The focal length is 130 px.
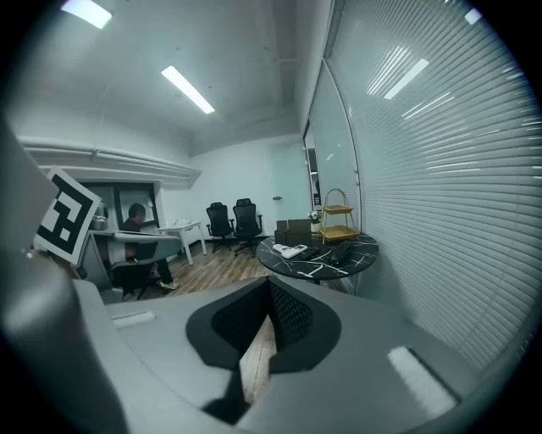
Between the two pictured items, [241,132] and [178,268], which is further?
[241,132]

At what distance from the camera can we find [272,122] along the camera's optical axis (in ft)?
9.097

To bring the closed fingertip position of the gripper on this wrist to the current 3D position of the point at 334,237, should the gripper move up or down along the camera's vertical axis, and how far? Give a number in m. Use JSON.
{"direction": "down", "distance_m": 0.087}

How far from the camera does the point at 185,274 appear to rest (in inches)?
72.58

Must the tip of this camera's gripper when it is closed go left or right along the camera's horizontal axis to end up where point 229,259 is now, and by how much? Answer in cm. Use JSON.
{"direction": "left", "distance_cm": 76.6}

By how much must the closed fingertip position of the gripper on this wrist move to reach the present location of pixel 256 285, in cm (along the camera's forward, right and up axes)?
(-1.2, -0.5, -0.4)

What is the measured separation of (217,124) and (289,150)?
2132mm

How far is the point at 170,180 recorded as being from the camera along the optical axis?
2614mm

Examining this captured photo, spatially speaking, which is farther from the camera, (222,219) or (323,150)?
(222,219)

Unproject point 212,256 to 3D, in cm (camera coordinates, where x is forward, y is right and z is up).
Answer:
(251.1, -122.1, -89.0)

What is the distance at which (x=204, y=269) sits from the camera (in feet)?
6.579

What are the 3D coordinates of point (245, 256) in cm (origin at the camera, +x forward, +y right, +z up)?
(238.9, -49.2, -81.4)

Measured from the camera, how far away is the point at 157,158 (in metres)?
1.877

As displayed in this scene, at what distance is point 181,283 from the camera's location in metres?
1.572

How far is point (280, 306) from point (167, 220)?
3406mm

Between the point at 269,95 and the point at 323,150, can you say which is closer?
the point at 323,150

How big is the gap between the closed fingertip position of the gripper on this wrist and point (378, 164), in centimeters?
90.0

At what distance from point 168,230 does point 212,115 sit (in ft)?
9.665

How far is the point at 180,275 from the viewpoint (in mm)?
1786

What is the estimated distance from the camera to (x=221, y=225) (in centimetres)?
294.4

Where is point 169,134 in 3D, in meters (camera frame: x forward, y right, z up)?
(2.302, -2.421, 1.926)

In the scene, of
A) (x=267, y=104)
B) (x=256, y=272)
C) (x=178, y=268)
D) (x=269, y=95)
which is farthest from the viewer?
(x=267, y=104)

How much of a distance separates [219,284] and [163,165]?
2.542m

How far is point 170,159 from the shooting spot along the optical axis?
2.446 m

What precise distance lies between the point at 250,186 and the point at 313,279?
9.168 feet

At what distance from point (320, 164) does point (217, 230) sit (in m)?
2.517

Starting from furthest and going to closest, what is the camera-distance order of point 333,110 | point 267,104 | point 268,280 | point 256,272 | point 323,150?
point 267,104 > point 256,272 > point 323,150 > point 333,110 > point 268,280
